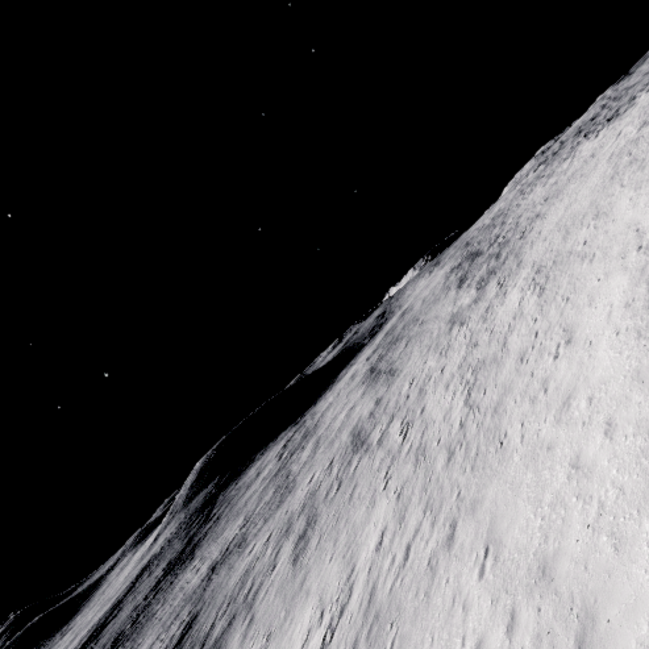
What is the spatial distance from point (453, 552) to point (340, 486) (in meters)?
17.1

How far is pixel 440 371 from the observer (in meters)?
24.8

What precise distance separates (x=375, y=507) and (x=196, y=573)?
117 feet

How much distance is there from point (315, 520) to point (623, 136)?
101 ft

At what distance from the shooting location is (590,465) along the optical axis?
801 centimetres

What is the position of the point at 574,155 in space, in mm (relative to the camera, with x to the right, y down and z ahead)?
(25372, -16940, 41148)

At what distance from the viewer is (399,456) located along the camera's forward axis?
21.4 metres

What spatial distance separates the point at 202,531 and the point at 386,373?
40226mm

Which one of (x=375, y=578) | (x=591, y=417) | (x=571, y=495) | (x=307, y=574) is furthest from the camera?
(x=307, y=574)

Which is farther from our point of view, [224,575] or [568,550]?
[224,575]

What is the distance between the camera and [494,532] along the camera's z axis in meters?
9.99

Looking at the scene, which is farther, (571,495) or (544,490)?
(544,490)

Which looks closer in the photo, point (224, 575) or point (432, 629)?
point (432, 629)

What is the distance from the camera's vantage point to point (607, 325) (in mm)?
10677

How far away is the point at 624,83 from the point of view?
61.7 m

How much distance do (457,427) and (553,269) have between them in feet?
27.9

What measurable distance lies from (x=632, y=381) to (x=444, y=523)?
7386 millimetres

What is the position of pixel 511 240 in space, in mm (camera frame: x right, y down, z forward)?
(15748, -6982, 34317)

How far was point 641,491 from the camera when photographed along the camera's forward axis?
641 cm

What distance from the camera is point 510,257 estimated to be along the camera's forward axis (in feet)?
97.0

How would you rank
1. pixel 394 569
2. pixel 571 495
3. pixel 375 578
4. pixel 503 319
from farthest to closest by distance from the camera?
pixel 503 319
pixel 375 578
pixel 394 569
pixel 571 495

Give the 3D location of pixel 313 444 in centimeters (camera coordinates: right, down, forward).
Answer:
(-97, 1306, 4535)

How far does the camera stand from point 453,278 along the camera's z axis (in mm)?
48577
